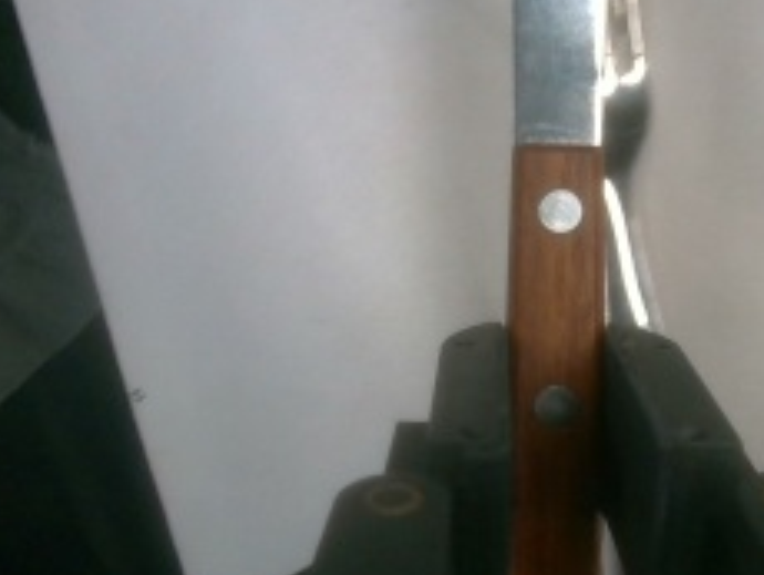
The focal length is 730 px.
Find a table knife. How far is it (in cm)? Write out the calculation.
Location: (556, 290)
Opposite edges: (509, 331), (602, 333)
Size in the image = sqrt((602 - 509)**2 + (333 - 331)**2) = 93 px
Physical size ~ 1.1 cm
Distance from the camera = focal length * physical size / size in the image = 730 * 1.1 / 93 = 8.6 cm
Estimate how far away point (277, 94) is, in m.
0.166
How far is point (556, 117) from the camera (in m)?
0.088
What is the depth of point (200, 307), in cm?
15.9
